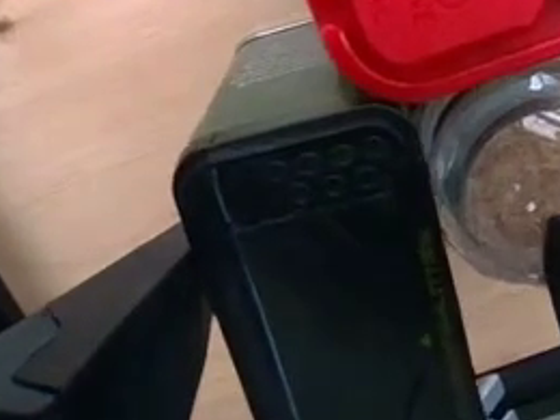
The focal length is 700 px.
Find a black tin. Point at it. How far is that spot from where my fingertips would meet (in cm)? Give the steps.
Where the fingertips would meet: pixel (374, 247), depth ~ 11.0 cm
Black tin: pixel (326, 278), depth ~ 9.2 cm
Ahead = object depth - fingertip depth = 9.2 - 11.0 = -1.8 cm
Right of the fingertips ~ -0.8 cm
Down from the fingertips ~ 0.1 cm
Distance = sqrt(ahead**2 + right**2 + down**2) = sqrt((-1.8)**2 + (-0.8)**2 + 0.1**2) = 2.0 cm
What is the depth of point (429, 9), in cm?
8.0
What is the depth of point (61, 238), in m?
0.181
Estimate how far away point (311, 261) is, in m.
0.091
